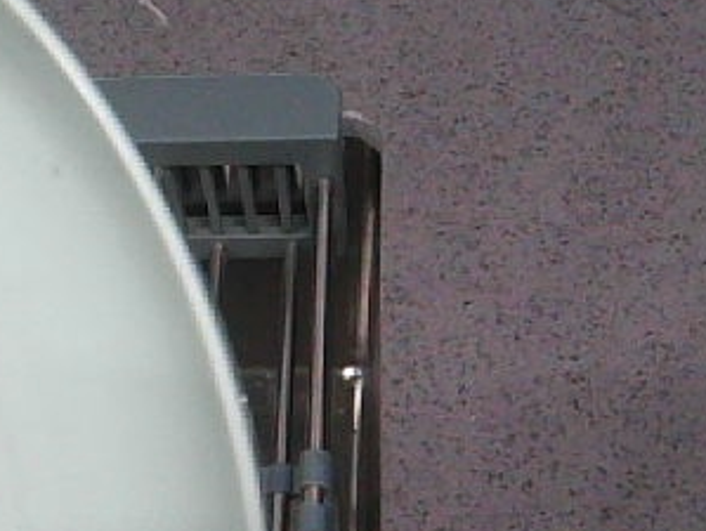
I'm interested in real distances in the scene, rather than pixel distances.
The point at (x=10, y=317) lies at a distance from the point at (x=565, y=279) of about 316 millimetres.
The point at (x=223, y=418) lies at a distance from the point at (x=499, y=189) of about 349 millimetres.
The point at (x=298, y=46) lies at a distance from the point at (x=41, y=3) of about 128 millimetres.
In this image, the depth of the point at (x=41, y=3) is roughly 551 millimetres.
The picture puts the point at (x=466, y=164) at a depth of 481 millimetres.
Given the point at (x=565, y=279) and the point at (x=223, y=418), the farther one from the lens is the point at (x=565, y=279).
